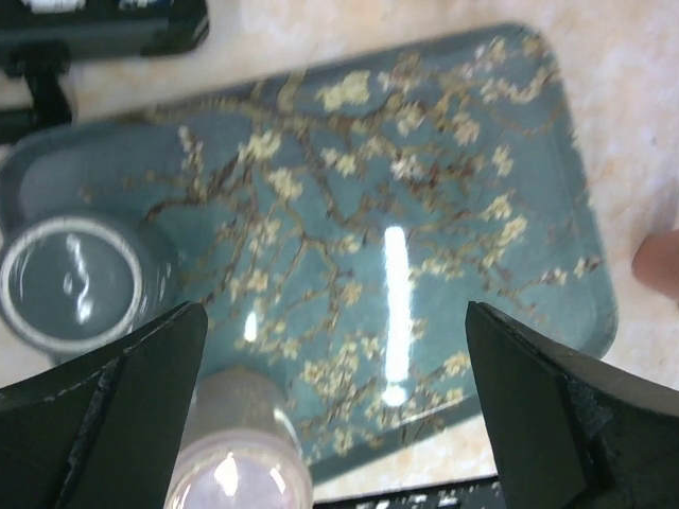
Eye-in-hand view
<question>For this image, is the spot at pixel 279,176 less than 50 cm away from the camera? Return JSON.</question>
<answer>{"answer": true}</answer>
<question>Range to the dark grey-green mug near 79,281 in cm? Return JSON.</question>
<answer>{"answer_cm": 24.4}</answer>
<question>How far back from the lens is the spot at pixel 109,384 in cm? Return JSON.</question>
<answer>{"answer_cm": 8.6}</answer>
